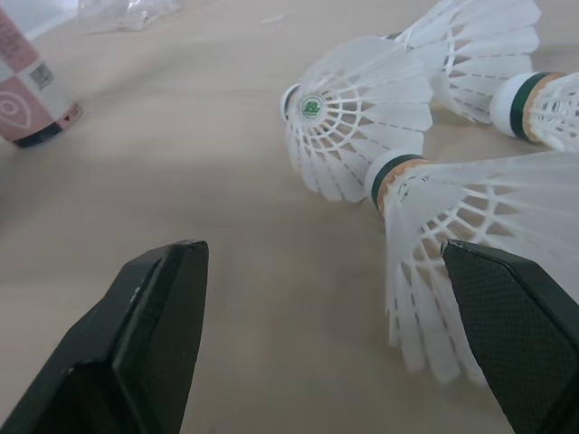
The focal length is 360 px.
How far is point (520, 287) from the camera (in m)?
0.068
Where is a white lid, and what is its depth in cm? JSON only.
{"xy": [501, 103], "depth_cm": 14.5}
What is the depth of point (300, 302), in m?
0.120
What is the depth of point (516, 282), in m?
0.069
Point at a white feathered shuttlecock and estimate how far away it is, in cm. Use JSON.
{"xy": [536, 106], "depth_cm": 13.2}
